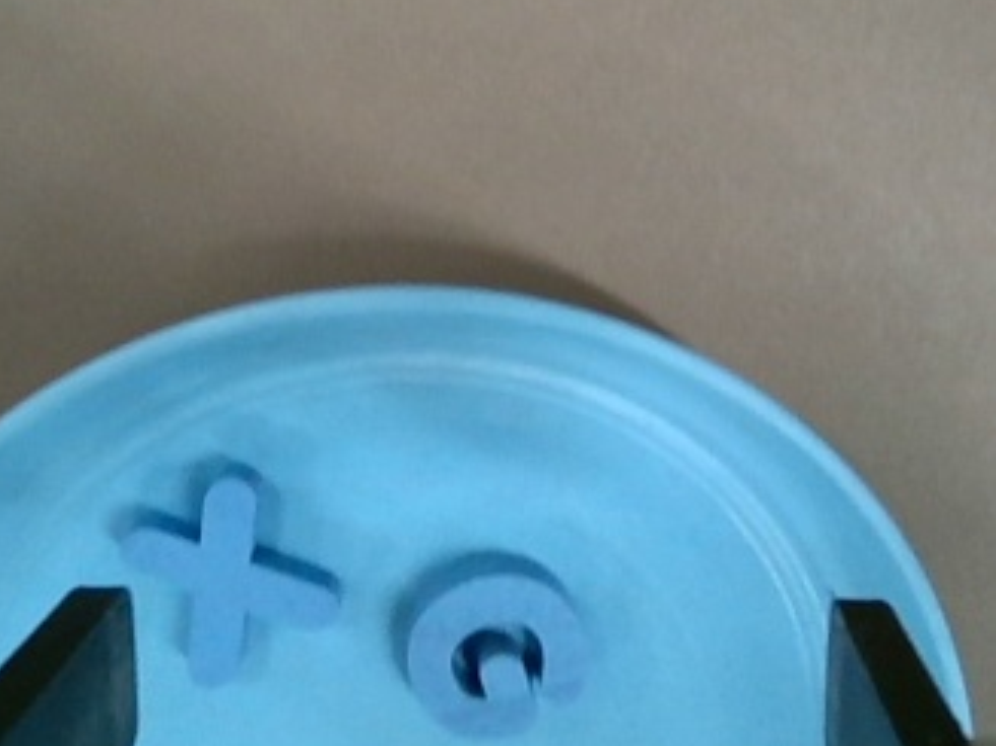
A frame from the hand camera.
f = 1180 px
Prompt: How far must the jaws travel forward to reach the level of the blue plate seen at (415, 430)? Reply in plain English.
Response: It's 41 millimeters.

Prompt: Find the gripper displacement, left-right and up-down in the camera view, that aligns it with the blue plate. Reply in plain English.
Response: The move is 14 millimeters to the left and 20 millimeters up.

